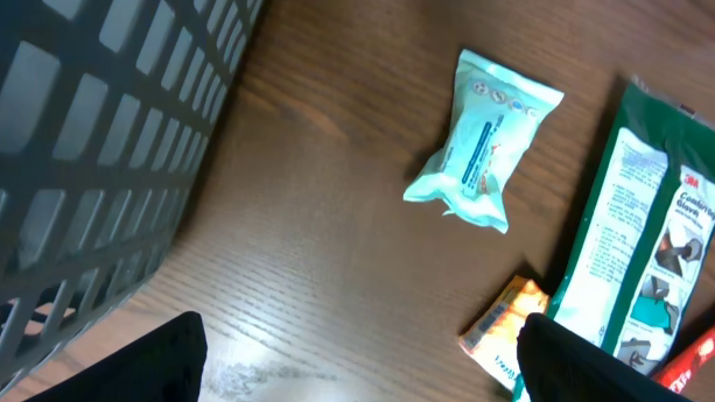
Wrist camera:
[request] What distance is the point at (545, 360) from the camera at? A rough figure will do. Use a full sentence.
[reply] The depth at the point at (545, 360) is 8 cm.
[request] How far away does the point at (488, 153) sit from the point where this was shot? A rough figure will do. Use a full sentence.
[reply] The camera's distance to the point at (488, 153) comes out to 28 cm.
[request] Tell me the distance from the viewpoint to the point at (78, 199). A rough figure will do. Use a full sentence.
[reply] The distance from the camera to the point at (78, 199) is 13 cm.
